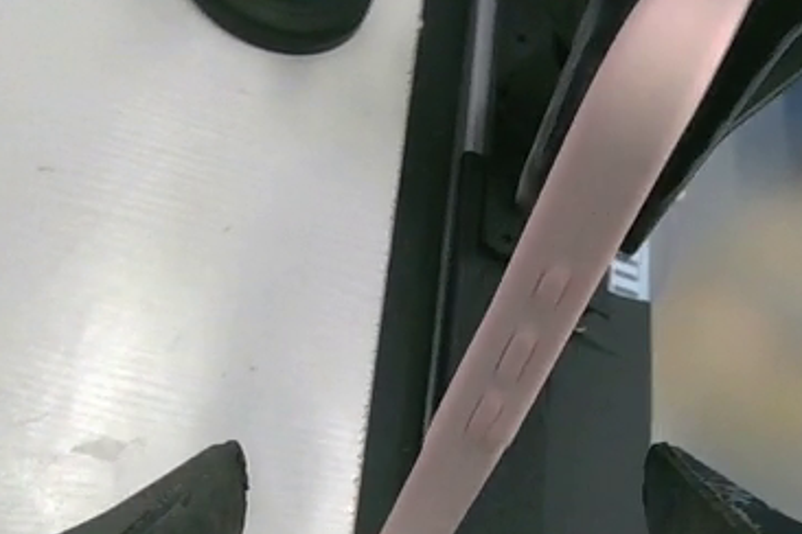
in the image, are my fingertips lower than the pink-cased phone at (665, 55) yes
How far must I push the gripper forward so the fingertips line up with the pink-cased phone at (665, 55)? about 1.4 cm
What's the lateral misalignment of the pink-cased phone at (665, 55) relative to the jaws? right: 2.7 cm
